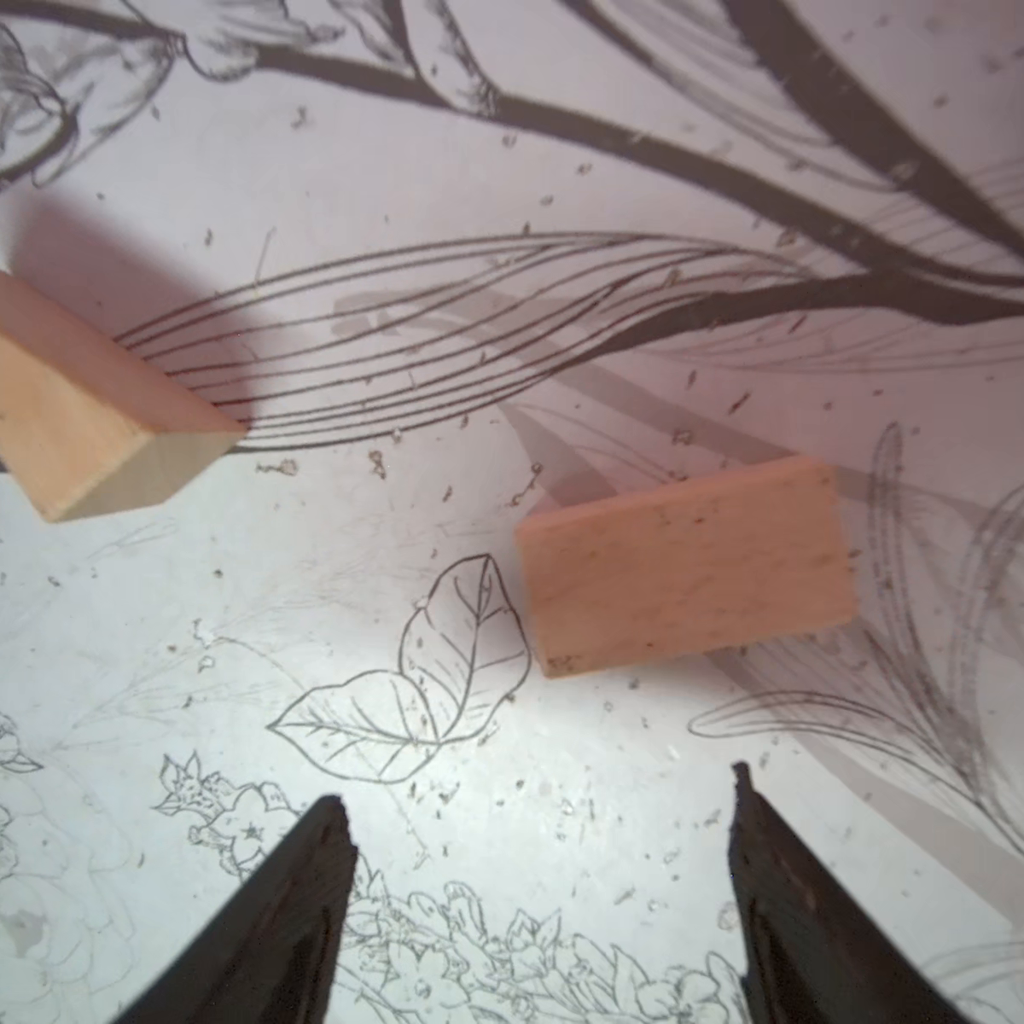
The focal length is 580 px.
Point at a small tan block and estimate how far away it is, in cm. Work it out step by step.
Pixel: (707, 563)
Edge pixels: (528, 596), (841, 536)
Size in pixels = √((841 − 528)² + (596 − 536)²) = 319 px
Actual size ≈ 5.9 cm
Distance = focal length × actual size / size in pixels = 580 × 5.9 / 319 = 10.7 cm
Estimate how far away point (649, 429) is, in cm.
12.0
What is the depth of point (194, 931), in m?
0.145
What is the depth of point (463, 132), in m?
0.117
